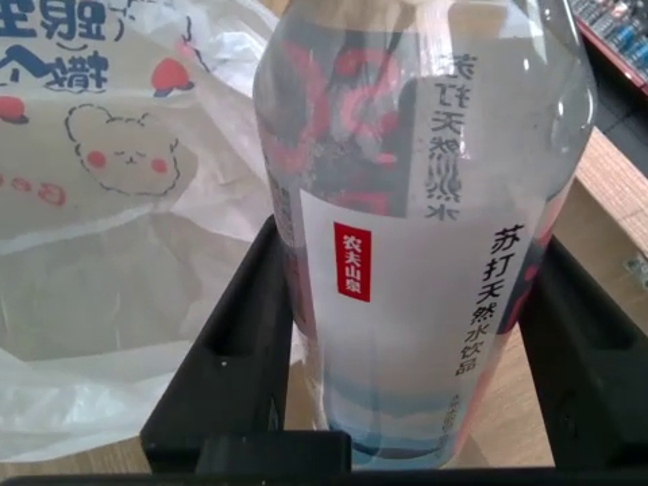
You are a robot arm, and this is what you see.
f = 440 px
In this picture, how far from the camera is the bag at (x=65, y=203)?
10.9 inches from the camera.
In this picture, how far from the camera is the spot at pixel (x=34, y=390)?
5.5 inches from the camera.
In this picture, how far from the camera is the spot at pixel (x=398, y=250)?
2.8 inches from the camera.
In this picture, how far from the camera is the spot at pixel (x=177, y=393)?
2.8 inches from the camera.
In this picture, how far from the camera is the spot at pixel (x=108, y=149)?
12.2 inches from the camera.
In this picture, how far from the camera is the spot at pixel (x=142, y=120)?
12.1 inches from the camera.
So how far away from us is the spot at pixel (x=645, y=74) in this picture?
The depth is 64.7 inches.
